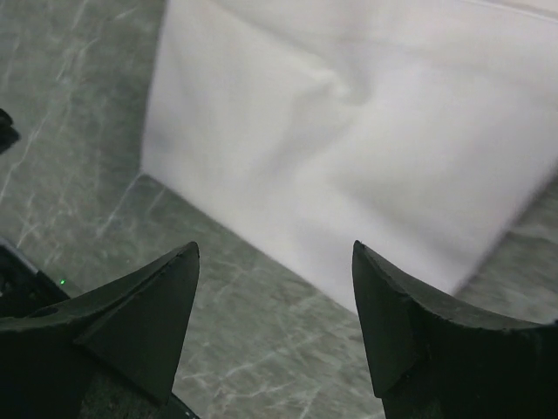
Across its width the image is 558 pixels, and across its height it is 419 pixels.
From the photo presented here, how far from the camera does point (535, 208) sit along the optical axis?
19.1cm

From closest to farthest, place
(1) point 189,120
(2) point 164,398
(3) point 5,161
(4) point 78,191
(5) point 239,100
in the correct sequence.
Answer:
(2) point 164,398, (5) point 239,100, (1) point 189,120, (4) point 78,191, (3) point 5,161

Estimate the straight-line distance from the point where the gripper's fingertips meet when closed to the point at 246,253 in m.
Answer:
0.142

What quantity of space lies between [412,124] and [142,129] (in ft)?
0.755

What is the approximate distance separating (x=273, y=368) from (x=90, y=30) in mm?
343

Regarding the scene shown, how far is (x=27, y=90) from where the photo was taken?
361 mm

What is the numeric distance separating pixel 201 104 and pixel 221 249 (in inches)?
4.88

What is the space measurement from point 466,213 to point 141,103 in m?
0.267

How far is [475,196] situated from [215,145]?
163 mm

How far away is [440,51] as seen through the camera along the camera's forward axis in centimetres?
17.1

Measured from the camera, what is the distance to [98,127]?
327mm

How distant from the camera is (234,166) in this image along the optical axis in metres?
0.232

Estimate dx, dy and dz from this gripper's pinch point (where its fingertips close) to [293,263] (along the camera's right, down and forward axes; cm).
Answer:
(1.0, 1.9, 8.5)

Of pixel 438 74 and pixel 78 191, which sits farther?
pixel 78 191

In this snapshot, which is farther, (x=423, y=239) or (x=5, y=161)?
(x=5, y=161)

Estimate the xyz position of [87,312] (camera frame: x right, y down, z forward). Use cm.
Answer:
(-4.3, 2.3, 7.4)

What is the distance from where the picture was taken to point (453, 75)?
0.570 ft

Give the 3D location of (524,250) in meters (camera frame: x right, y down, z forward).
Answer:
(0.139, 0.025, 0.198)

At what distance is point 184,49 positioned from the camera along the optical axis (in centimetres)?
23.2

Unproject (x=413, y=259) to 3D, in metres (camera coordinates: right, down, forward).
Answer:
(0.076, 0.031, 0.204)

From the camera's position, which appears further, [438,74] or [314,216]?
[314,216]

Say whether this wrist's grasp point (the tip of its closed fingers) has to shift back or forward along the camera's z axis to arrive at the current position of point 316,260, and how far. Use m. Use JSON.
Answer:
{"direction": "forward", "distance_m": 0.079}

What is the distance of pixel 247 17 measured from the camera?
0.210 metres

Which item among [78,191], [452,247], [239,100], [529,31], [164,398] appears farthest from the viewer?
[78,191]

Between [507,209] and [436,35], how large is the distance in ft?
0.314

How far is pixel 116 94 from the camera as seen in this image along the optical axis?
1.006 feet

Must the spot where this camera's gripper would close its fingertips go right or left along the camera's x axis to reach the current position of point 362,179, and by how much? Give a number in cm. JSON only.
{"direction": "right", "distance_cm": 5.1}
